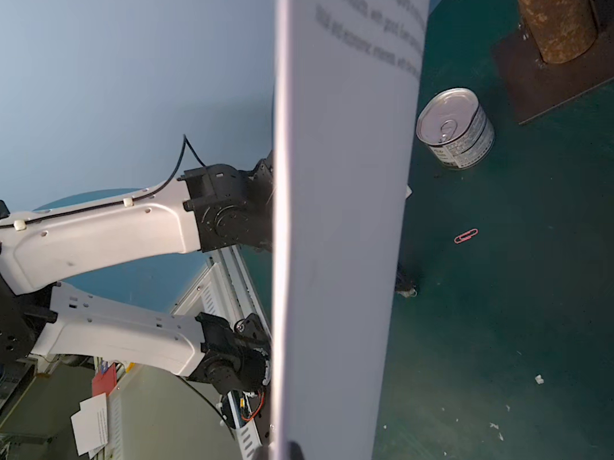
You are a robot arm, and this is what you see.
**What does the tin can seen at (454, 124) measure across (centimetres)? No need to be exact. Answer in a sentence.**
The span of the tin can seen at (454, 124) from edge to edge is 10 cm.

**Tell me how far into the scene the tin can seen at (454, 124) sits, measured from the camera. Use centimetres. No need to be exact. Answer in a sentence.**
From where the picture was taken, the tin can seen at (454, 124) is about 48 cm away.

